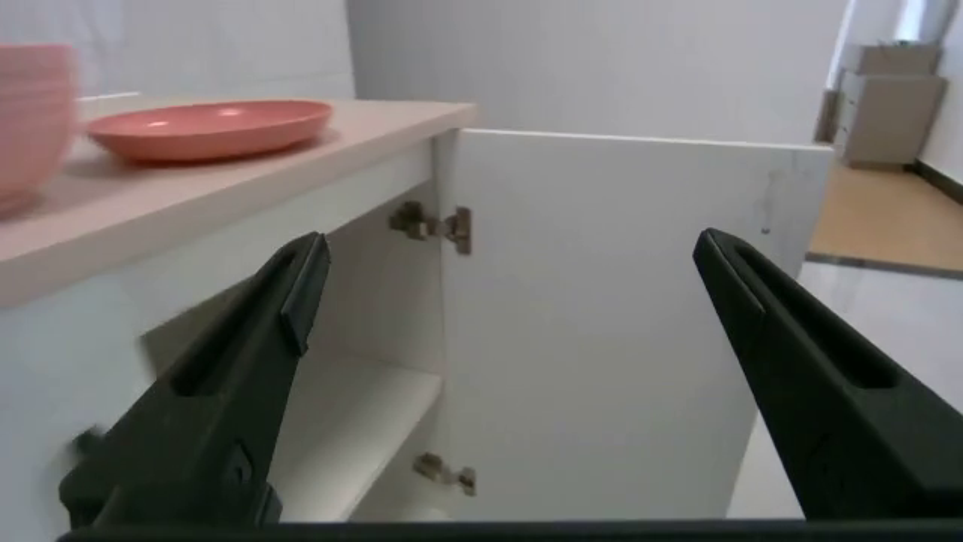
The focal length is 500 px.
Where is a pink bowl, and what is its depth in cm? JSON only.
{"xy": [38, 88], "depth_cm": 24.1}
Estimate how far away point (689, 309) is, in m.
0.586
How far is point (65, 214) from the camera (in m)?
0.255
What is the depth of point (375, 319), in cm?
71.4
